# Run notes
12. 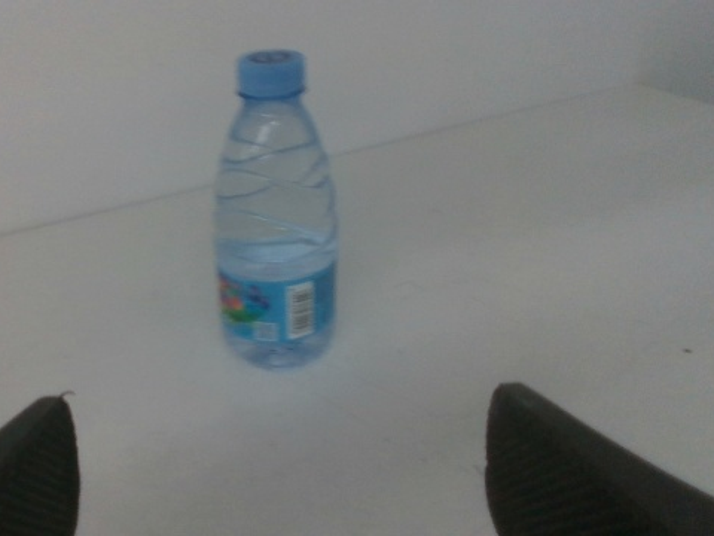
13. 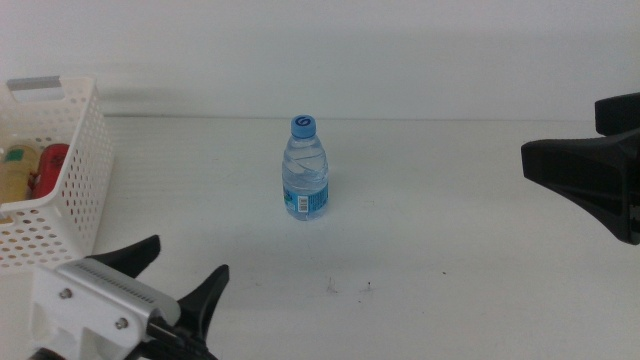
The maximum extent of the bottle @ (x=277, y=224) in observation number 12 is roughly 16.2 centimetres.
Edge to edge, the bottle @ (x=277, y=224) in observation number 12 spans 5.9 centimetres.
